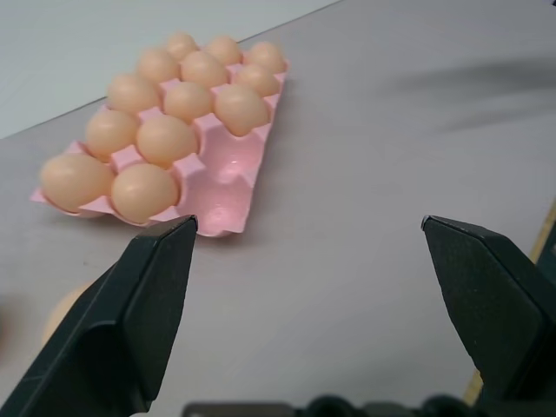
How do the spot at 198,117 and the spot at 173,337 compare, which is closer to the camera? the spot at 173,337
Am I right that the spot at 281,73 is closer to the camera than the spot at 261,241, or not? no
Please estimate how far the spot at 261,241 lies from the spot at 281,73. 7.1 in
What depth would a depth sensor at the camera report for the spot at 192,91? 10.3 in
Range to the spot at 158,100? 10.9 in
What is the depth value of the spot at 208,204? 9.2 in
